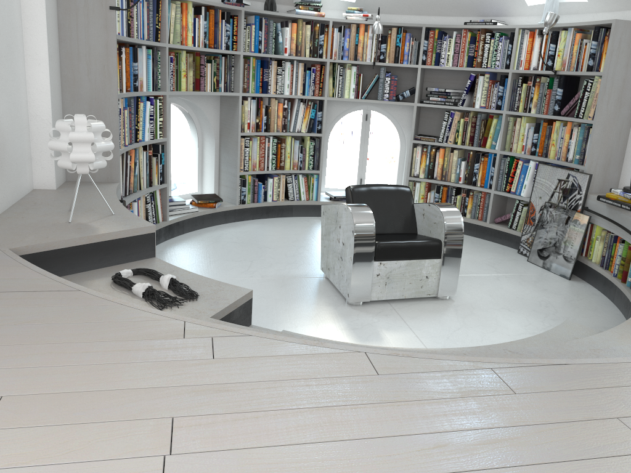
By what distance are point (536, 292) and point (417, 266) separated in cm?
109

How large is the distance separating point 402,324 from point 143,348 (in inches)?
85.4

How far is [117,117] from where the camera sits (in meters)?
3.63

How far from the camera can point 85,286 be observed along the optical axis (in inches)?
95.1

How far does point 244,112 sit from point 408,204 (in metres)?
2.06

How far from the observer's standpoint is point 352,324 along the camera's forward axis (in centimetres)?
341

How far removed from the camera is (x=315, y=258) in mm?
4606

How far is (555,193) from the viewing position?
4745 mm

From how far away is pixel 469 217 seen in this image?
563 cm

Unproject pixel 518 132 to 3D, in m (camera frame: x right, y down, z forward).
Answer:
(1.92, -0.83, 5.17)

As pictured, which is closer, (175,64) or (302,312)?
(302,312)

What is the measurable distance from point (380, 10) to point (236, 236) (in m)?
2.83

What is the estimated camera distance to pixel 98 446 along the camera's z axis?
116cm

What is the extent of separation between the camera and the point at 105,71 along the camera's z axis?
354 centimetres

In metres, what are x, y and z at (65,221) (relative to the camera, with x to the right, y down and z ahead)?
(-1.26, 0.01, 2.75)

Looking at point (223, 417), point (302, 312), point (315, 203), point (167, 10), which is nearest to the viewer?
point (223, 417)

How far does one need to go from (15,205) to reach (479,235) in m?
4.18

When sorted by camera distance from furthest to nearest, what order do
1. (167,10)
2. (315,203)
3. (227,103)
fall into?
(315,203) → (227,103) → (167,10)

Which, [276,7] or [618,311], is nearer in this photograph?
[618,311]

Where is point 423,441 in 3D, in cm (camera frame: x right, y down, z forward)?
(24, 50, 124)

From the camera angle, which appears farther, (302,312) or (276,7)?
(276,7)

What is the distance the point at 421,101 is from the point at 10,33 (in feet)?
12.6

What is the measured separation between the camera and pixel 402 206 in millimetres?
4145
